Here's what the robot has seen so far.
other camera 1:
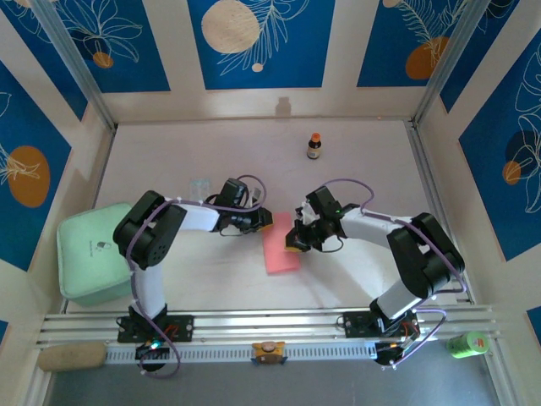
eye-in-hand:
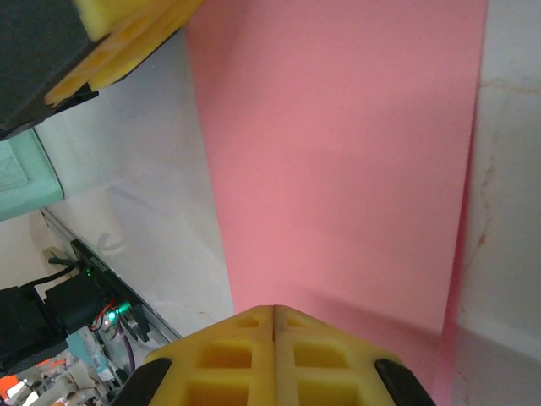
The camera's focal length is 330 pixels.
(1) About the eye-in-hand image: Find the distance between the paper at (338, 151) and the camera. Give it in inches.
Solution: The photo places the paper at (338, 151) at a depth of 3.8 inches.
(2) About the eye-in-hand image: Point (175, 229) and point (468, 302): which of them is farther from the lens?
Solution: Checking point (175, 229) against point (468, 302), the farther from the camera turns out to be point (175, 229).
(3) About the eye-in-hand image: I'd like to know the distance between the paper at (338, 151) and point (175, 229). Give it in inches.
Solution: Point (175, 229) lies at a distance from the paper at (338, 151) of about 5.5 inches.
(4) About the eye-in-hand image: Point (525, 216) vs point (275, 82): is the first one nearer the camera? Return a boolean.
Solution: true
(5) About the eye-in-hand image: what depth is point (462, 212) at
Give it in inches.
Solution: The z-distance from the camera to point (462, 212) is 3.1 inches.
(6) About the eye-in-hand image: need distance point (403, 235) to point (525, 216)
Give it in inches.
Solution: As the crow flies, point (403, 235) to point (525, 216) is 1.2 inches.
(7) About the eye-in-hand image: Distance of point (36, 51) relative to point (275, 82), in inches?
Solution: Measured point to point, point (275, 82) and point (36, 51) are 2.4 inches apart.
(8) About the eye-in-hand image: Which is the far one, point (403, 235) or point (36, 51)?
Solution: Between point (403, 235) and point (36, 51), the object deeper in the scene is point (403, 235).
